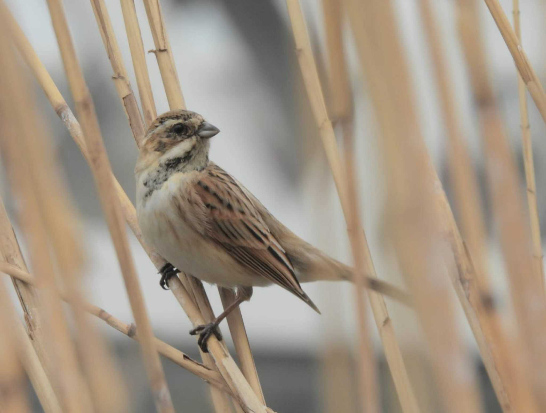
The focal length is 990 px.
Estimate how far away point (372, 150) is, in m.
0.27
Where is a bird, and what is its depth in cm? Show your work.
Location: (219, 221)
Edges: (139, 153), (407, 302)
Apparent span = √((407 - 139)² + (302 - 153)²) = 307 px
Actual span ≈ 13.8 cm
Depth = focal length · actual span / apparent span = 990 · 13.8 / 307 = 44.5 cm
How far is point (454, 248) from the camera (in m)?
0.31
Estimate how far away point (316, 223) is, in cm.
28.2
